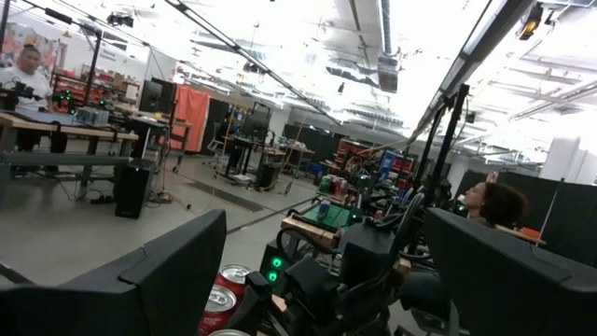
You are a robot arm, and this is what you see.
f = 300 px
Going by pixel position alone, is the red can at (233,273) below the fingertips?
Yes.
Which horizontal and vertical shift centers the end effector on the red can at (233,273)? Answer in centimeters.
Aligning the claw with the red can at (233,273) in the gripper's frame takes 10.2 cm to the left and 21.9 cm down.
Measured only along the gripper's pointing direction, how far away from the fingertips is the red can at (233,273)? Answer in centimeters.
To be level with the red can at (233,273), the gripper must still advance 24.3 cm.
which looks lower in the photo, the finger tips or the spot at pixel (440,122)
The finger tips are lower in the photo.
